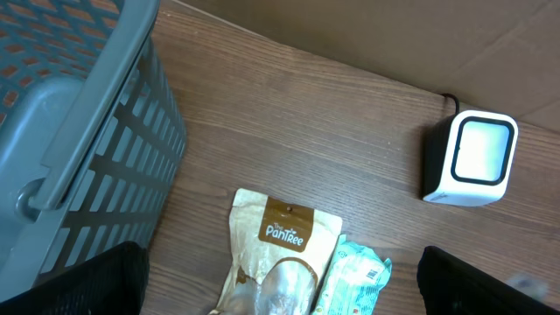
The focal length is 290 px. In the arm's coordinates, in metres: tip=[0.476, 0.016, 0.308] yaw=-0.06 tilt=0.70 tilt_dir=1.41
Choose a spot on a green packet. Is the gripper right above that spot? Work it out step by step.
Green packet: pixel (359, 274)
Going straight down, the gripper lands at: (260, 236)
Gap right in the image ≈ 0.130 m
Gap up in the image ≈ -0.049 m
Image right, in the arm's axes = (cos(yaw), sin(yaw)) = (cos(-0.06), sin(-0.06)) = (0.998, -0.060)
Image up, in the arm's axes = (-sin(yaw), cos(yaw)) = (0.060, 0.998)
Move = gap right * image right + gap up * image up = 0.130 * (0.998, -0.060) + (-0.049) * (0.060, 0.998) = (0.127, -0.057) m
New position = tip + move = (0.476, 0.016) + (0.127, -0.057) = (0.603, -0.041) m
Length of the move = sqrt(0.127^2 + (-0.057)^2) = 0.139 m
Lined up (within 0.02 m)? 0.139 >= 0.02, so no
